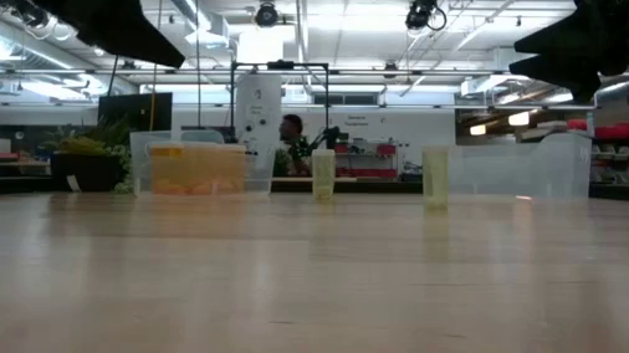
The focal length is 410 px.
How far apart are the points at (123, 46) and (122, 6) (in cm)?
3.7
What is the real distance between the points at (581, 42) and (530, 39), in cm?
4.5
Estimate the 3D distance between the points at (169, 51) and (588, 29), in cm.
41.2
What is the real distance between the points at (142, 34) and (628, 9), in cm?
42.8
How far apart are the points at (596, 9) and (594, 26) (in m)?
0.02
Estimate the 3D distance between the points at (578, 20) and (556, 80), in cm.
7.3
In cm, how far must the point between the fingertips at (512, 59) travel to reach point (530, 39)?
3.3
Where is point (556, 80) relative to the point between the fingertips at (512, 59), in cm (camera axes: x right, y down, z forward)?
4.9, 2.3, 0.2
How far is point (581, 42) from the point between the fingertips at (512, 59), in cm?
6.9
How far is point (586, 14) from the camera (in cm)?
39.0
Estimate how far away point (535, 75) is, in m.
0.45
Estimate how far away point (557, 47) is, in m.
0.40
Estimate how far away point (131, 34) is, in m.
0.39
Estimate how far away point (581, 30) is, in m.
0.40
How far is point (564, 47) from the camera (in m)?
0.39
